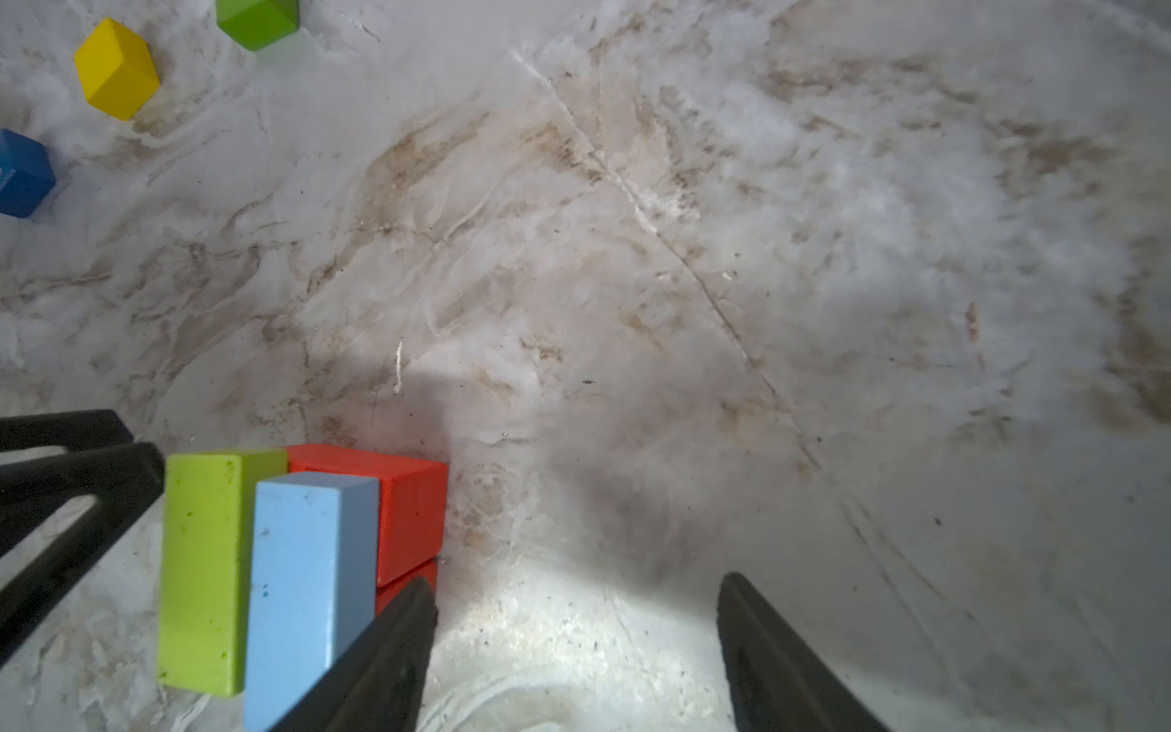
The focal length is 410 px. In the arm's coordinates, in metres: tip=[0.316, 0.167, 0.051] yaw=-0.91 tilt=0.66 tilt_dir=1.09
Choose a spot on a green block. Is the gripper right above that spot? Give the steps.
Green block: pixel (209, 499)
Going straight down, the gripper lands at: (606, 550)
Offset right in the picture ≈ -0.104 m
Offset up in the picture ≈ 0.018 m
Picture right, in the arm's axes = (cos(yaw), sin(yaw)) = (cos(-0.91), sin(-0.91)) = (0.614, -0.790)
Picture up, in the arm's axes = (-sin(yaw), cos(yaw)) = (0.790, 0.614)
Move = offset right × picture right + offset up × picture up = -0.104 × (0.614, -0.790) + 0.018 × (0.790, 0.614) = (-0.050, 0.093) m
Goal = tip + move = (0.316, 0.167) + (-0.050, 0.093) = (0.266, 0.260) m
Distance to move = √((-0.050)² + 0.093²) = 0.106 m
Lined up (within 0.02 m)? 0.106 ≥ 0.02, so no
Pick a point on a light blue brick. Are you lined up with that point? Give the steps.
Light blue brick: pixel (315, 527)
Going straight down, the gripper lands at: (606, 550)
Offset right in the picture ≈ -0.065 m
Offset up in the picture ≈ 0.013 m
Picture right, in the arm's axes = (cos(yaw), sin(yaw)) = (cos(-0.91), sin(-0.91)) = (0.614, -0.790)
Picture up, in the arm's axes = (-sin(yaw), cos(yaw)) = (0.790, 0.614)
Move = offset right × picture right + offset up × picture up = -0.065 × (0.614, -0.790) + 0.013 × (0.790, 0.614) = (-0.030, 0.059) m
Goal = tip + move = (0.316, 0.167) + (-0.030, 0.059) = (0.286, 0.226) m
Distance to move = √((-0.030)² + 0.059²) = 0.066 m
Lined up (within 0.02 m)? 0.066 ≥ 0.02, so no
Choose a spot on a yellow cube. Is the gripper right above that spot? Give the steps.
Yellow cube: pixel (116, 67)
Going straight down, the gripper lands at: (606, 550)
Offset right in the picture ≈ -0.229 m
Offset up in the picture ≈ 0.192 m
Picture right, in the arm's axes = (cos(yaw), sin(yaw)) = (cos(-0.91), sin(-0.91)) = (0.614, -0.790)
Picture up, in the arm's axes = (-sin(yaw), cos(yaw)) = (0.790, 0.614)
Move = offset right × picture right + offset up × picture up = -0.229 × (0.614, -0.790) + 0.192 × (0.790, 0.614) = (0.011, 0.299) m
Goal = tip + move = (0.316, 0.167) + (0.011, 0.299) = (0.327, 0.466) m
Distance to move = √(0.011² + 0.299²) = 0.299 m
Lined up (within 0.02 m)? 0.299 ≥ 0.02, so no
